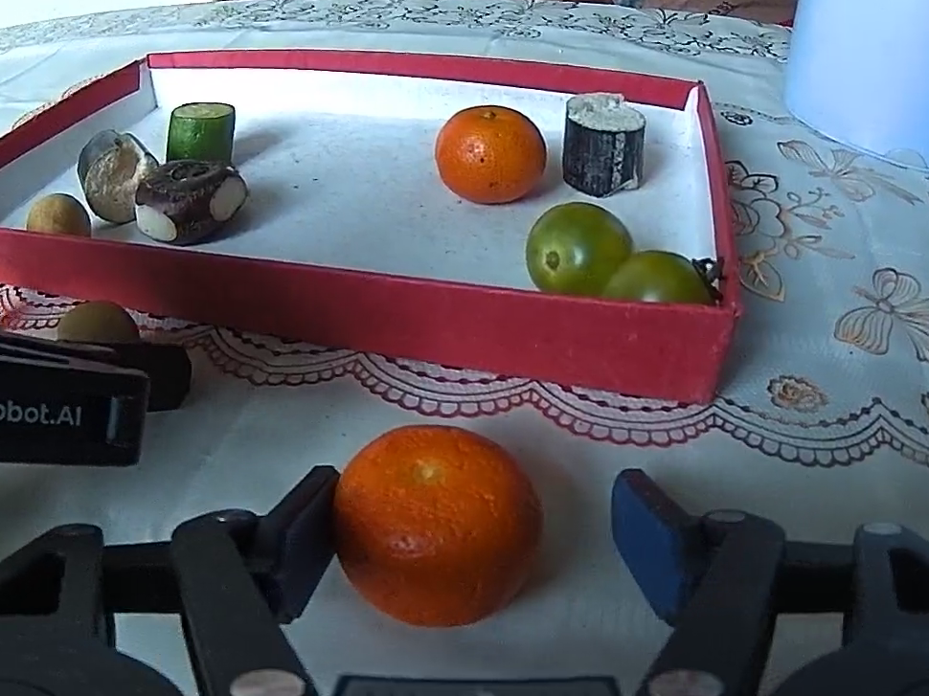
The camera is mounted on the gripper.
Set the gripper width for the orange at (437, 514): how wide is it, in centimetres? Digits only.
3.6

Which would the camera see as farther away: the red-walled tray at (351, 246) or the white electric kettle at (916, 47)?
white electric kettle

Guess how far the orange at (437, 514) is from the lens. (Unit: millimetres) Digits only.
116

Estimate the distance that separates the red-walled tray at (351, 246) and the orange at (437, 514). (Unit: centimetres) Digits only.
15.8

